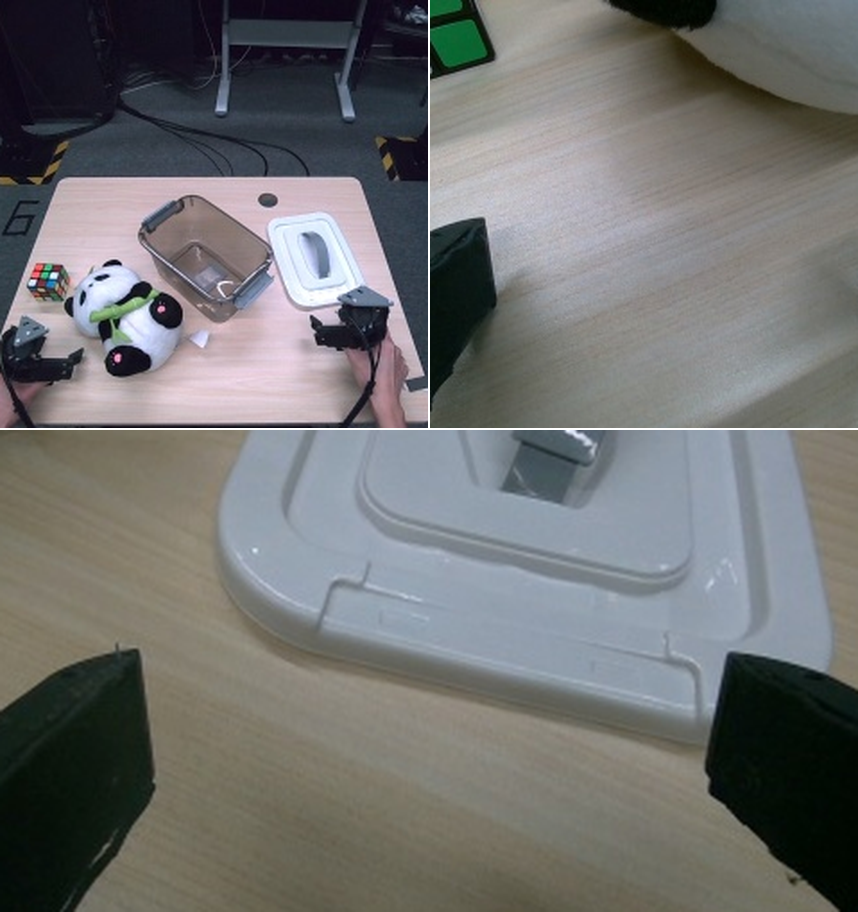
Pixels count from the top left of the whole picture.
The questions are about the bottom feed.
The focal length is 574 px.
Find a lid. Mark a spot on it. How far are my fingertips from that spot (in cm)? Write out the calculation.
Where the fingertips would meet: at (420, 663), depth ≈ 11.2 cm
Lid: at (553, 513), depth ≈ 16.2 cm
Forward = object depth - fingertip depth = 16.2 - 11.2 = 5.0 cm
Right of the fingertips ≈ 4.2 cm
Down from the fingertips ≈ -4.0 cm
Straight-line distance = sqrt(forward^2 + right^2 + down^2) = sqrt(5.0^2 + 4.2^2 + (-4.0)^2) = 7.7 cm
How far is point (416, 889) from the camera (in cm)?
11.9
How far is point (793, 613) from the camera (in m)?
0.15
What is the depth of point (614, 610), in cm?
15.3
